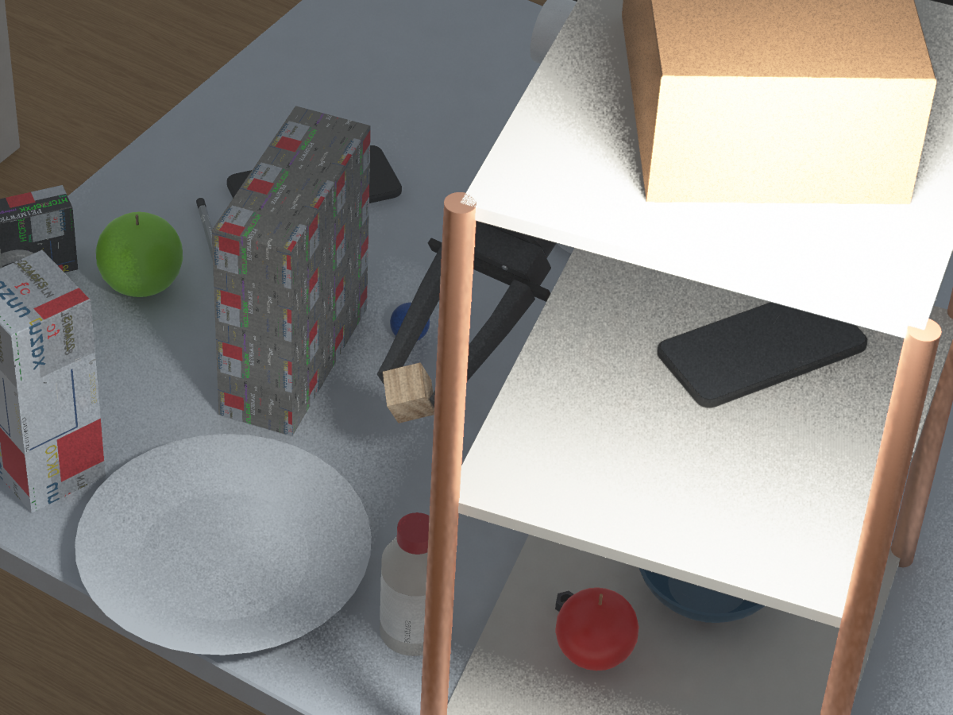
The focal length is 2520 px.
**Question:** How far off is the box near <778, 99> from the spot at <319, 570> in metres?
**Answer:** 0.68 metres.

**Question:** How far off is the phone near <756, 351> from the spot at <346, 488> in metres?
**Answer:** 0.40 metres.

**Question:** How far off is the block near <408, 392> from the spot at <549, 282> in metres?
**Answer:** 0.33 metres.

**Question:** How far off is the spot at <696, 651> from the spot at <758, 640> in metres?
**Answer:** 0.05 metres.

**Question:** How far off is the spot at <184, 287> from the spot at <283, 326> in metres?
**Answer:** 0.24 metres.

